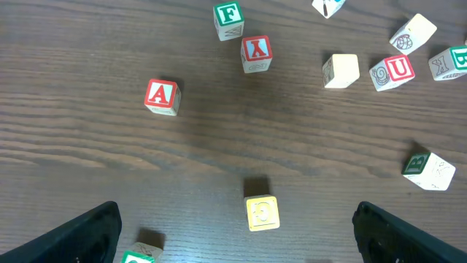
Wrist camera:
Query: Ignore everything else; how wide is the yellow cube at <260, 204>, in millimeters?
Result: approximately 30 mm
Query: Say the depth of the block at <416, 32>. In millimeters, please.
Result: approximately 281 mm
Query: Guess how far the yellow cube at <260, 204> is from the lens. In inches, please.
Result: approximately 9.2 in
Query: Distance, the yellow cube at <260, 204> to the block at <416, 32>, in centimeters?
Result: approximately 27.5 cm
